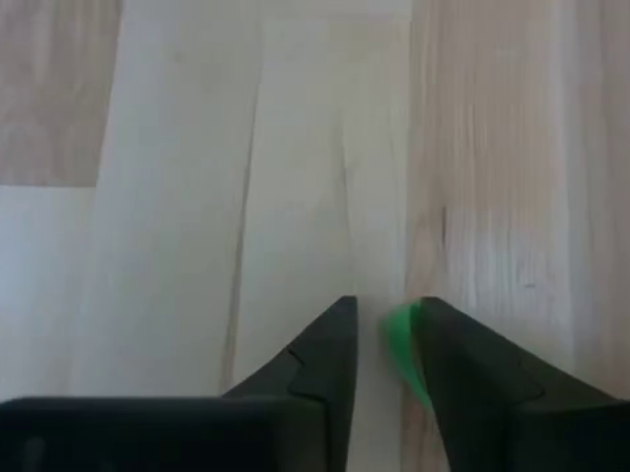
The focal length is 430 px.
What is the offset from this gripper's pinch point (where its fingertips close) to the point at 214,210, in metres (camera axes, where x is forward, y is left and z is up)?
(0.005, 0.045, 0.026)

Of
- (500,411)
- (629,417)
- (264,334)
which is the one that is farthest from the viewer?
(264,334)

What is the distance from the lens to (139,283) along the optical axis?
4.41 inches

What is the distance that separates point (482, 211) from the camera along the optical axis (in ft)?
0.342

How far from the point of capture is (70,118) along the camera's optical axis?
0.122 m

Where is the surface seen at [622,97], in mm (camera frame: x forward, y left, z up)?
(104, -80, 36)

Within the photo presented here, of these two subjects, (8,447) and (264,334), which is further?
(264,334)

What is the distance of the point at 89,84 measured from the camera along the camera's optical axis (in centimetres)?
12.2

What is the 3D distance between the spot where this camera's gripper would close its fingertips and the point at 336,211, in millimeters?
29

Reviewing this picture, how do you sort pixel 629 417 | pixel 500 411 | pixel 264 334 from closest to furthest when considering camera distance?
pixel 629 417 → pixel 500 411 → pixel 264 334

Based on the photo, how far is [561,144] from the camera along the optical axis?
0.104 meters

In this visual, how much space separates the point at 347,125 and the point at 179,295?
6.1 cm

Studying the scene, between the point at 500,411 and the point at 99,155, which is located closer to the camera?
the point at 500,411

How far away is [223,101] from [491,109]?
0.071m

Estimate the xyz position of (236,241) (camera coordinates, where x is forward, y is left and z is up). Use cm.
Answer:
(11.1, 2.0, -0.2)

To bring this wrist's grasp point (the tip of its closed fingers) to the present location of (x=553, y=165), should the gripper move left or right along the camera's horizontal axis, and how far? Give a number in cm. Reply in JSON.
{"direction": "right", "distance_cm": 4.1}

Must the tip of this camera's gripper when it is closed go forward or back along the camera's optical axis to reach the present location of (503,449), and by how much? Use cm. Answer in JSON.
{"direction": "back", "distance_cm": 4.8}

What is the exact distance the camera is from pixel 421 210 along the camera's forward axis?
0.348ft

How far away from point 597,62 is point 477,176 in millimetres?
45

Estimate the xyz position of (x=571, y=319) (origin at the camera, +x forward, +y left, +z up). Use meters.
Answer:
(0.098, -0.062, -0.020)

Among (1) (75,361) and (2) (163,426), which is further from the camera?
(1) (75,361)

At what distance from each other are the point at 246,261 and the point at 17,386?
0.213 ft

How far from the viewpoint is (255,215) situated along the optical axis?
11.1 cm

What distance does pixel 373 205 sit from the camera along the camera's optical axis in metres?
0.108

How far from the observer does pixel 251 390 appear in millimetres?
61

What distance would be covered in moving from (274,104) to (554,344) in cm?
9.3

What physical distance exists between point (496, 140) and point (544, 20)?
1.46 inches
